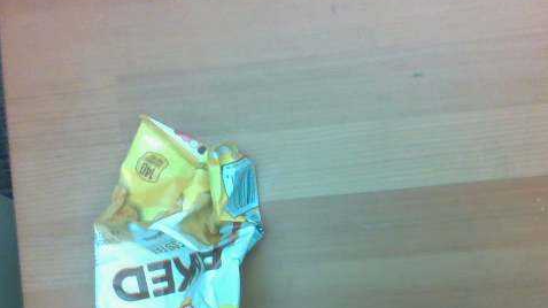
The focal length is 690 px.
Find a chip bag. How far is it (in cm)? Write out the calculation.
Position in the image: (179, 225)
Opposite edges: (94, 245), (239, 285)
Size in the image = √((239 − 94)² + (285 − 245)²) = 150 px
Actual size ≈ 8.7 cm
Distance from the camera = focal length × actual size / size in the image = 690 × 8.7 / 150 = 40.0 cm
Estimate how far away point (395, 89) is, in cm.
42.5
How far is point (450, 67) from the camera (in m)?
0.425
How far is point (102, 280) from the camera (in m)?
0.395
